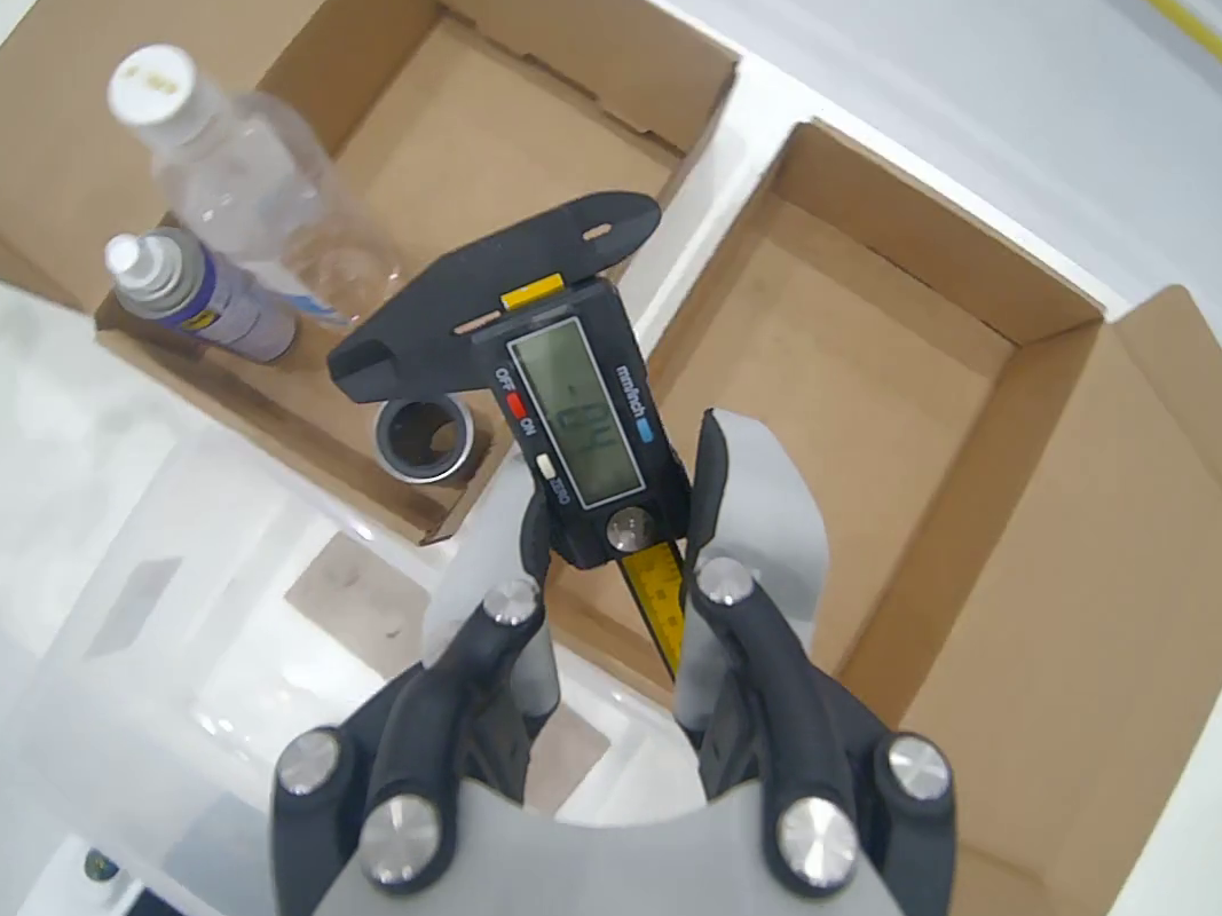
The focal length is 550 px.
> Which is it in the photo: is the black digital caliper to the left or to the right of the white cap at x=160, y=96?
Right
> The white cap at x=160, y=96 remains still. In the picture, must the black digital caliper travel down or up to get to it?
Up
> Measured from the camera, is the black digital caliper farther or closer than the white cap at x=160, y=96?
Closer
> Quick check: is the white cap at x=160, y=96 too wide for fingers that open to 0.8 inches? Write 1 for yes and 0 for no.
1
